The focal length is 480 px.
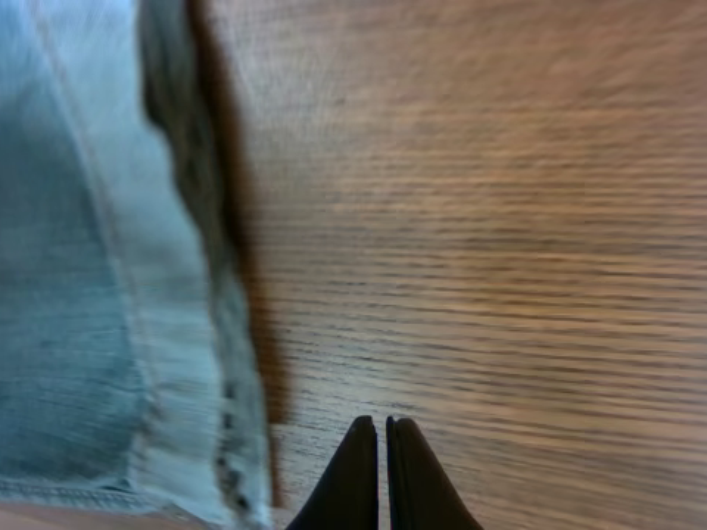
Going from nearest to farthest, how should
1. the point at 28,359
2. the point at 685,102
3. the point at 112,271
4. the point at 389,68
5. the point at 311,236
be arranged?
the point at 685,102
the point at 389,68
the point at 311,236
the point at 112,271
the point at 28,359

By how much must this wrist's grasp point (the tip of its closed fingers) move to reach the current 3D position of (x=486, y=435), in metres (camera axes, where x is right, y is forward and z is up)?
(0.028, 0.029, -0.010)

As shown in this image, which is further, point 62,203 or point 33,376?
point 33,376

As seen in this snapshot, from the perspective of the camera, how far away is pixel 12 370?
19.3 cm

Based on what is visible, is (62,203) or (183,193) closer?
(183,193)

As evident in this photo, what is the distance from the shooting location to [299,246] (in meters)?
0.129

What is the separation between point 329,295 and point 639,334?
0.076 meters

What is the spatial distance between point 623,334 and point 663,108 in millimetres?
49

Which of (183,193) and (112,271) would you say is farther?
(112,271)

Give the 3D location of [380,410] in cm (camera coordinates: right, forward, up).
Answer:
(0.8, 13.4, -4.1)

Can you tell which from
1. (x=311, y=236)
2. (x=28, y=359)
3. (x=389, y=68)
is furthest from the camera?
(x=28, y=359)

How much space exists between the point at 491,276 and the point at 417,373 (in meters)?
0.034

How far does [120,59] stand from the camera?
12.6 centimetres

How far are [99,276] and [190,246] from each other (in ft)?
0.136

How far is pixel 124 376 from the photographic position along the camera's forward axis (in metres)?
0.166

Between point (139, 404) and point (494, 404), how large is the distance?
11.8 centimetres

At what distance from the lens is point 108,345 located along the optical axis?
0.165 m

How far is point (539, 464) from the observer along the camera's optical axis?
120 mm

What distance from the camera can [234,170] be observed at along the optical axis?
0.129 metres

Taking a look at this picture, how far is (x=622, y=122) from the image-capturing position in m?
0.091

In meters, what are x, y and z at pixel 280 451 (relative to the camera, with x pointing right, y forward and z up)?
(-0.023, 0.154, -0.059)

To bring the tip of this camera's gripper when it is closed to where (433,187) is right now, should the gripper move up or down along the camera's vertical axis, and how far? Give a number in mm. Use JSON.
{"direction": "up", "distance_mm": 53}

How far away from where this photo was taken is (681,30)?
8.3cm

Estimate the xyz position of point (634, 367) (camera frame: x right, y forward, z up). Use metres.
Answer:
(0.064, 0.104, -0.023)

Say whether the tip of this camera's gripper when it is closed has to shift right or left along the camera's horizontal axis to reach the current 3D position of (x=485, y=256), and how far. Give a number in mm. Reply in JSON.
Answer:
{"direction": "right", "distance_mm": 24}

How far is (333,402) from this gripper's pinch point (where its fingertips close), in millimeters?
47

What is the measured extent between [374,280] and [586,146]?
2.30 inches
